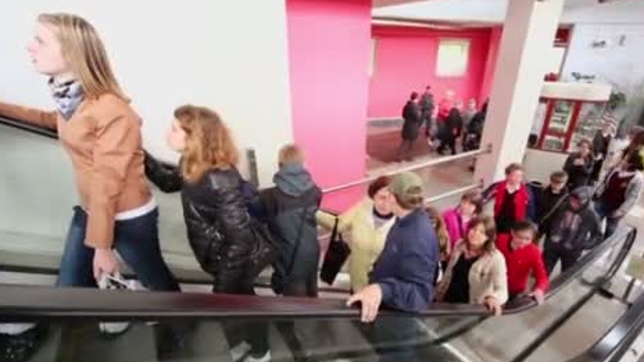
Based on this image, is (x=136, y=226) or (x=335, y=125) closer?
(x=136, y=226)

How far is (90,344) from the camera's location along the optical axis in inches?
47.2

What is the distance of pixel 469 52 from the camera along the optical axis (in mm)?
10972

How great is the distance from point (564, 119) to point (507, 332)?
14.2 feet

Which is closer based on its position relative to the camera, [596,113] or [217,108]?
[217,108]

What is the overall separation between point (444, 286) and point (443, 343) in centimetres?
37

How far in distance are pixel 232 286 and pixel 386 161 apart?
241 inches

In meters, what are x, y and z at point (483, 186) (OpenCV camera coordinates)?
(1.79, 0.07, 3.42)

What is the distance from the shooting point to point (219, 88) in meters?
1.77

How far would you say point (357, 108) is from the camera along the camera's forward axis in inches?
136

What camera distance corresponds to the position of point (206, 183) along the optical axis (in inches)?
49.3

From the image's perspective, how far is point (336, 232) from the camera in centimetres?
202

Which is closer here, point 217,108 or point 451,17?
point 217,108

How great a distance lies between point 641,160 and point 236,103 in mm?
3675

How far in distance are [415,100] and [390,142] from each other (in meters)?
1.95

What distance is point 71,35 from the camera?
1.04 meters

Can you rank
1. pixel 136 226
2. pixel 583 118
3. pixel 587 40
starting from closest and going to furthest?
pixel 136 226 < pixel 583 118 < pixel 587 40

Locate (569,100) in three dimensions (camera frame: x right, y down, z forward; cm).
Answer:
(412, -133, 511)

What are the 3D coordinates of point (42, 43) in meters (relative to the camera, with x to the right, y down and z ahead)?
(-0.85, -0.42, 1.03)

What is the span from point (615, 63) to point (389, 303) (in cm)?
1001

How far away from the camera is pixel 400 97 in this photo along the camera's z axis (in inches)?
409

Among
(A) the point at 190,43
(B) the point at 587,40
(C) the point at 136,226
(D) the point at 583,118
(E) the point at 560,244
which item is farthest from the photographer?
(B) the point at 587,40

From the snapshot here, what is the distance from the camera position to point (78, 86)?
1086mm
